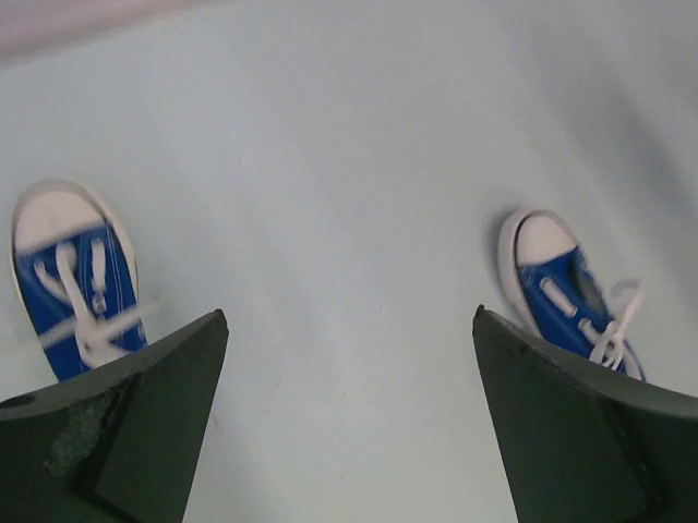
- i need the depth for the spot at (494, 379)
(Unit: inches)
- around 5.0 inches
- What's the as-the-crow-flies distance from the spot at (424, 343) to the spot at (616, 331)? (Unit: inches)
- around 6.8 inches
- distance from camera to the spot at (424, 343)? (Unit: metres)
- around 0.416 metres
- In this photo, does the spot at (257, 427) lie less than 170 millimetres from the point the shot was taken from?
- nope
